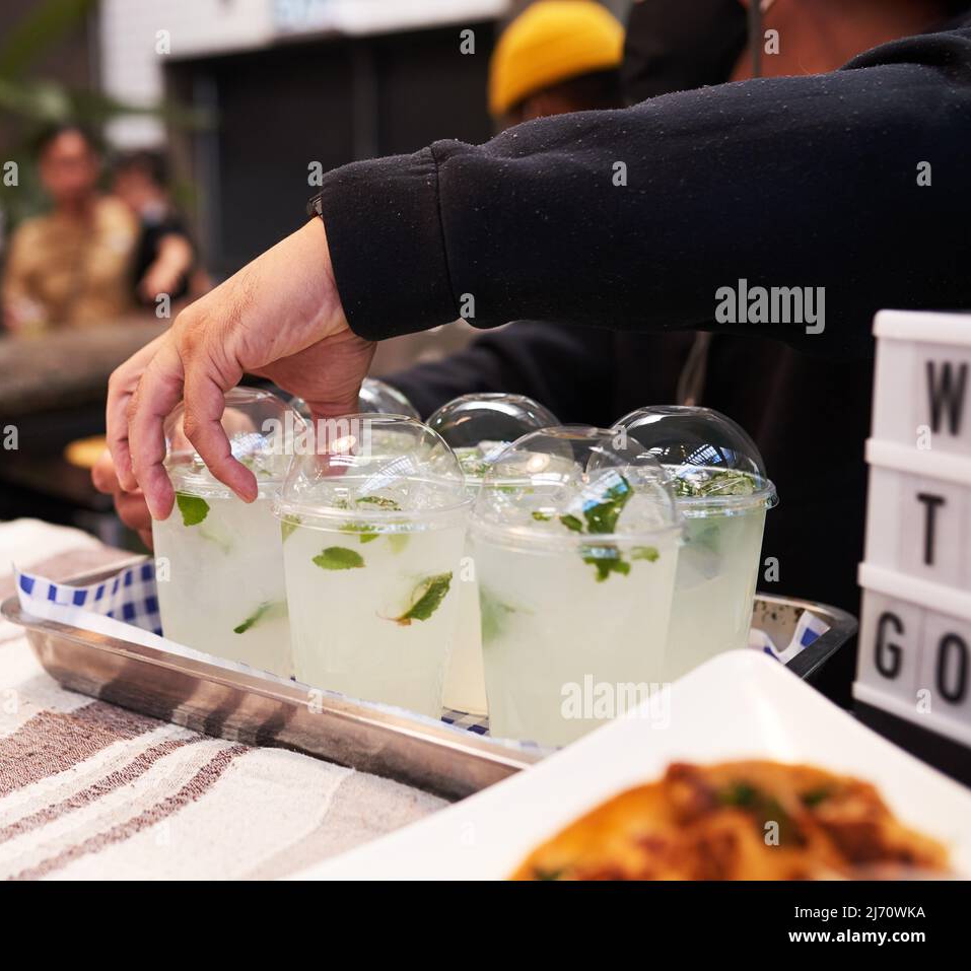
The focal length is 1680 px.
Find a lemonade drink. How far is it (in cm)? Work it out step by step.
Location: (572, 582)
Endpoints: (559, 743), (583, 429)
Size in pixels = sqrt((583 - 559)**2 + (743 - 429)**2) = 315 px
Physical size ~ 14.2 cm
Depth = focal length * physical size / size in pixels = 1680 * 14.2 / 315 = 75.7 cm
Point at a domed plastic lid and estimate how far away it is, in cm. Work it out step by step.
Location: (579, 496)
Endpoints: (482, 486), (674, 506)
Size in pixels = sqrt((674 - 482)**2 + (506 - 486)**2) = 193 px
Physical size ~ 8.7 cm
Depth = focal length * physical size / size in pixels = 1680 * 8.7 / 193 = 75.7 cm
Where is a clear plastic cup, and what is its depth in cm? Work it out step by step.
Location: (476, 456)
Endpoints: (461, 708), (489, 395)
Size in pixels = sqrt((489 - 461)**2 + (708 - 395)**2) = 314 px
Physical size ~ 17.0 cm
Depth = focal length * physical size / size in pixels = 1680 * 17.0 / 314 = 91.0 cm
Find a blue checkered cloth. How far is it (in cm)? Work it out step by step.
Location: (148, 612)
Endpoints: (22, 593), (814, 638)
Size in pixels = sqrt((814 - 22)**2 + (638 - 593)**2) = 793 px
Physical size ~ 45.5 cm
Depth = focal length * physical size / size in pixels = 1680 * 45.5 / 793 = 96.4 cm
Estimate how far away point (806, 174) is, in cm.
76.4
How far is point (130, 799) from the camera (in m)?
0.777
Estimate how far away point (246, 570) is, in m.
0.881
